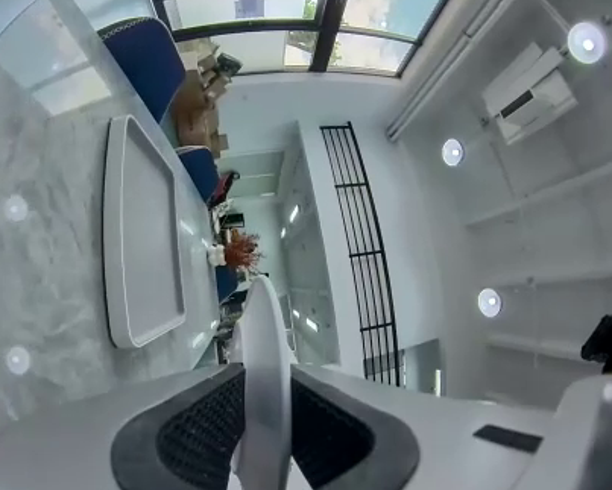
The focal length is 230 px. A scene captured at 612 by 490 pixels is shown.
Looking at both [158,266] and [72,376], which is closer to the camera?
[72,376]

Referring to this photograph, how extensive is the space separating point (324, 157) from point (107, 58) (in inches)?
184.17

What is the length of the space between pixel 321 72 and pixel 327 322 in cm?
480.1

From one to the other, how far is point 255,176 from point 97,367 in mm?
6485

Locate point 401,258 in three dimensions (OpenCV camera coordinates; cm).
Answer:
(193.8, 26.9, 460.8)

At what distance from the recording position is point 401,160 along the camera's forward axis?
5.019m

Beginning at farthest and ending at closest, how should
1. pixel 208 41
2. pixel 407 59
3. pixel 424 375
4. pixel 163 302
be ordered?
1. pixel 424 375
2. pixel 407 59
3. pixel 208 41
4. pixel 163 302

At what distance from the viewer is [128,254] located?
28.9 centimetres

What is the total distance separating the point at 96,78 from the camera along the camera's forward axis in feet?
0.699

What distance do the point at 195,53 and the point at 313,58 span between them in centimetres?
200.5

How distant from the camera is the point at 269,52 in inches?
121.91

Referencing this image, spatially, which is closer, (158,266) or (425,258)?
(158,266)

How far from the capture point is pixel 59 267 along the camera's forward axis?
15.4 cm

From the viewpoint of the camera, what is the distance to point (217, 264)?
1.020 m

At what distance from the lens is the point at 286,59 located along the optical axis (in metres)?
3.323

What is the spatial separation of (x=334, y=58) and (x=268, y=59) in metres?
1.177

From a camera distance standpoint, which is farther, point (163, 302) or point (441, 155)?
point (441, 155)

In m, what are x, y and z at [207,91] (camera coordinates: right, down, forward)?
(-1.355, -2.290, 2.784)

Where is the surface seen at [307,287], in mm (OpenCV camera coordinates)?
(51, 1037, 5564)

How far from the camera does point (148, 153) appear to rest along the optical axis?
1.273 feet

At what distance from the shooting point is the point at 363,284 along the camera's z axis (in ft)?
14.399

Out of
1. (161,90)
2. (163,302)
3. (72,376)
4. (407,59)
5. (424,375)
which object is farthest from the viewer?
(424,375)

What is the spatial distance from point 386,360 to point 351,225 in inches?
108.85
